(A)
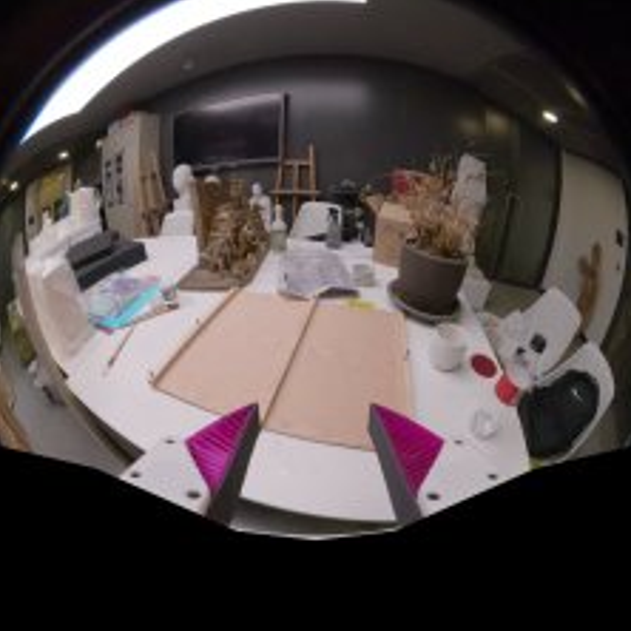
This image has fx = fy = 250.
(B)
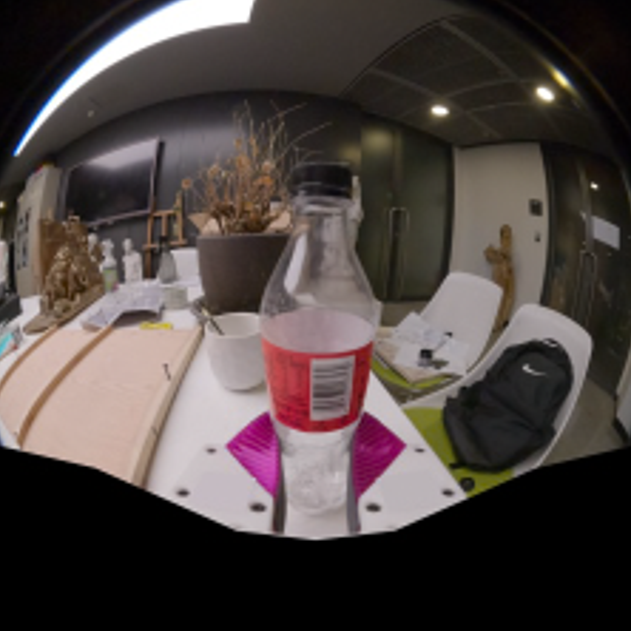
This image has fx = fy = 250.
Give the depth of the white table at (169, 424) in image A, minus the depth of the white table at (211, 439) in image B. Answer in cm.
15.7
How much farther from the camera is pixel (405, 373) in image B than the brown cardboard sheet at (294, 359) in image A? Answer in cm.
28.2
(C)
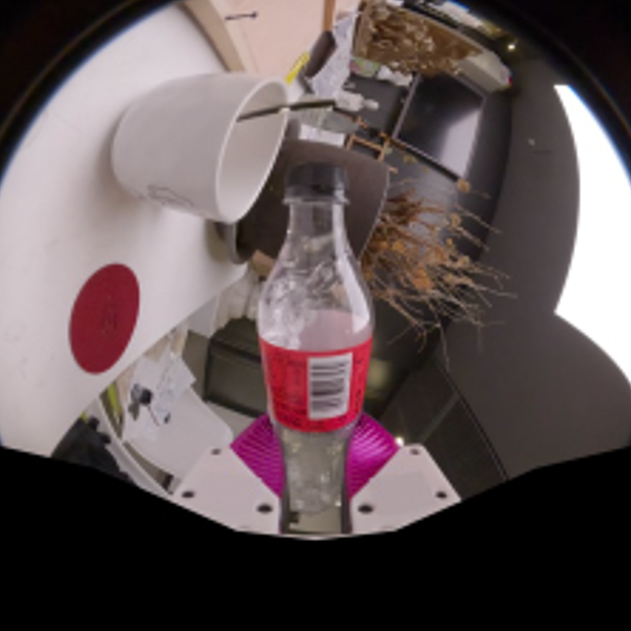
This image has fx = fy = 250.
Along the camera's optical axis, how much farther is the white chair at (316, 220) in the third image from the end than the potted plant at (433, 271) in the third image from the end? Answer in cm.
131.2
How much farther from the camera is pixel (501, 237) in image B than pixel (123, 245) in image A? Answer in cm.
125.4
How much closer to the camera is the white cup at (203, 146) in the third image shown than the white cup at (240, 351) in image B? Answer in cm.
22.0
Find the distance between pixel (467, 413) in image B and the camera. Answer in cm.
56.9
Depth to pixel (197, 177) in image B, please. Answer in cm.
208.0
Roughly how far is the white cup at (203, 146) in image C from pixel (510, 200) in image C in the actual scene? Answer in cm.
313.2
